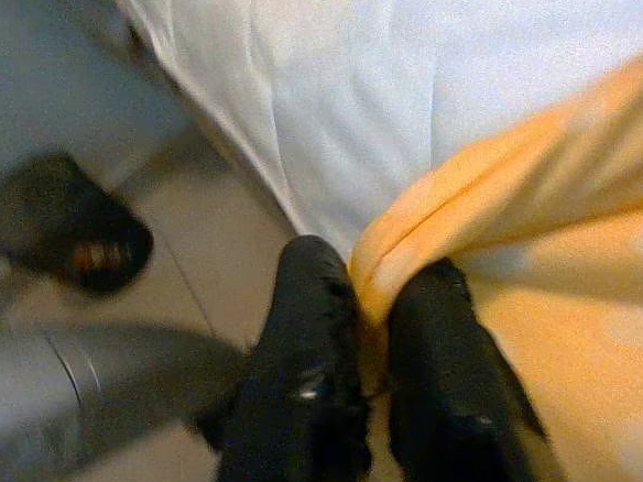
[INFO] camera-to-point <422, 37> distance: 20cm
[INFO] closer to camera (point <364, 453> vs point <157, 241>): point <364, 453>
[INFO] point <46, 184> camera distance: 93cm
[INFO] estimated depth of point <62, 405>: 29cm
